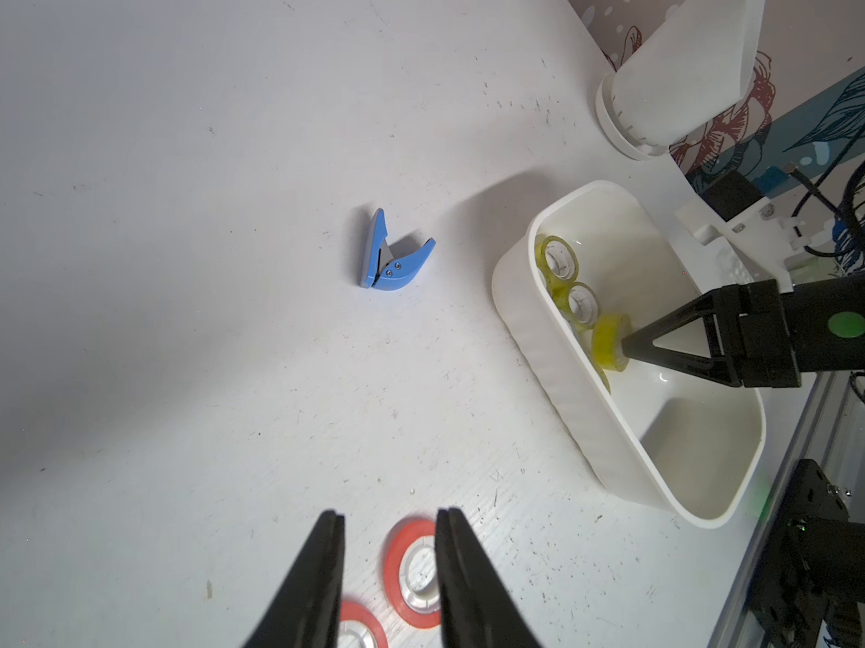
Query: If you crop this photo from the bottom edge upward, is the blue clip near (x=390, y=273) the last of the two to be cut away, compared with the red tape roll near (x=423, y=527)?
A: yes
B: no
Result: A
Query: Suppose you tipped the photo onto its side so its top edge faced right. Which of the red tape roll or the blue clip would sit nearer the left edge?
A: the red tape roll
B: the blue clip
Result: A
